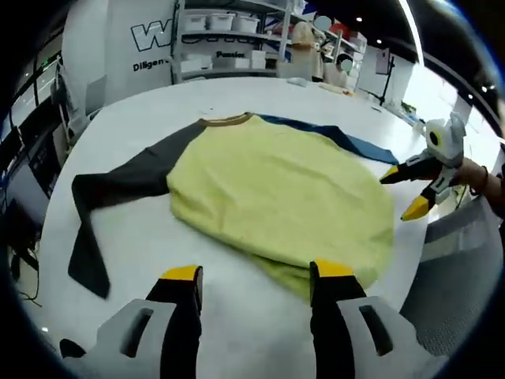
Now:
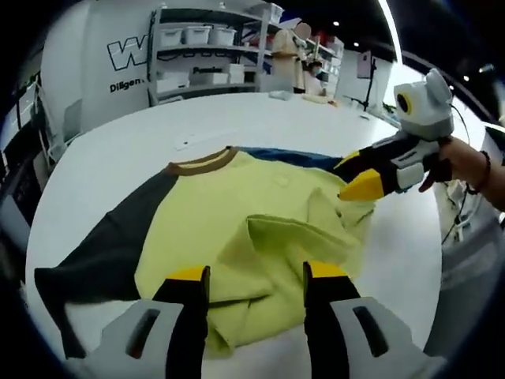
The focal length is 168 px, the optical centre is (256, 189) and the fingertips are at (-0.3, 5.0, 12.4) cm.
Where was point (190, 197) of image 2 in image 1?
[215, 141]
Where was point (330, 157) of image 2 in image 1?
[327, 126]
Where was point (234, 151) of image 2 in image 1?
[250, 115]
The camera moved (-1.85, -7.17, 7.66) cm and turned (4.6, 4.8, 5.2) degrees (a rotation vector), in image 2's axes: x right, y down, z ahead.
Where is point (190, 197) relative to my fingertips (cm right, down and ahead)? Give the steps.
Same point in image 1: (215, 141)
Lens distortion: too large to triangulate
Depth by eye: about 22.0 cm
Right of the camera: about -9.1 cm
Down from the camera: about 1.1 cm
Offset = (right, down, depth) - fingertips = (-9.1, 1.1, 22.0) - (-0.3, 5.0, 12.4) = (-8.8, -3.9, 9.6) cm
Is that point where the fingertips would close? no
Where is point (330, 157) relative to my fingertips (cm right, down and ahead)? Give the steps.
Same point in image 1: (327, 126)
Lens distortion: too large to triangulate
Depth by eye: about 29.9 cm
Right of the camera: about 14.3 cm
Down from the camera: about -6.2 cm
Offset = (right, down, depth) - fingertips = (14.3, -6.2, 29.9) - (-0.3, 5.0, 12.4) = (14.6, -11.2, 17.5) cm
Is that point where the fingertips would close? no
